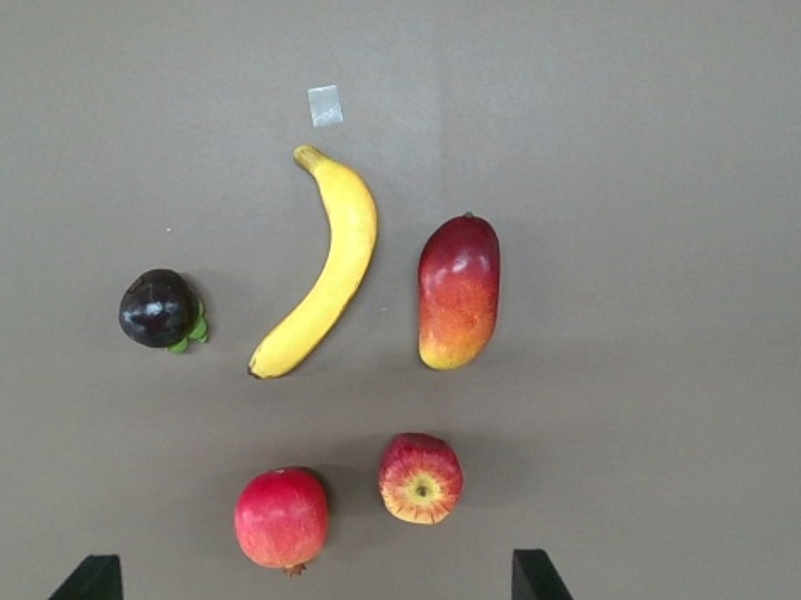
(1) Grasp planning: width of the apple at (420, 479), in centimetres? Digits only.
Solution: 6.5
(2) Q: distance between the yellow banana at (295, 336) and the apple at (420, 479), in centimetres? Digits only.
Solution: 14.8
